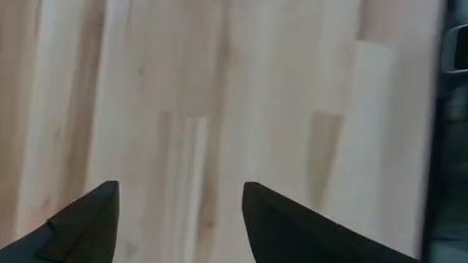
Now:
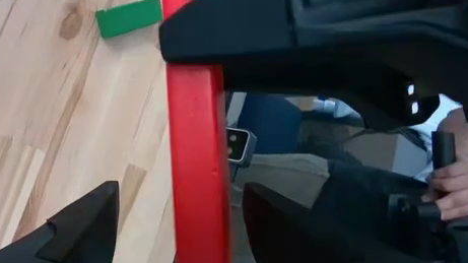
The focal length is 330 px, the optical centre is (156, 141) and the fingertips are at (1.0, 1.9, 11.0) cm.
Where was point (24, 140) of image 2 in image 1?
[183, 111]
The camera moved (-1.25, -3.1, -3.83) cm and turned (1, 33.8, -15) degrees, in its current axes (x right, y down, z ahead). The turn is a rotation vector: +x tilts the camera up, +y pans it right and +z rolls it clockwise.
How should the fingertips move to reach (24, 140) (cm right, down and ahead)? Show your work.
Same point in image 1: (183, 111)
Lens distortion: small
Corrected for the turn = (183, 111) rotated by (-1, -33.8, 15) degrees = (-17, 94)
Disparity in y = 94 - 140 = -46 px
Pixels from centre = 94 - 141 = -47 px
Depth = (focal length · move down - pixels from centre · move ahead) / disparity = (330 · (-3.1) - (-47) · (-3.83)) / (-46) = (-1023 - 180.01) / (-46) = -1203.01 / (-46) = 26.2 cm
Right of the camera = (x - centre x) · depth / focal length = (24 - 156) · 26.2 / 330 = -10.5 cm
Down from the camera = (y - centre y) · depth / focal length = (140 - 141) · 26.2 / 330 = -0.1 cm
From the fingertips = (right, down, depth) - fingertips = (-10.5, -0.1, 26.2) - (1.0, 1.9, 11.0) = (-11.5, -2.0, 15.2) cm
Between the fingers? no
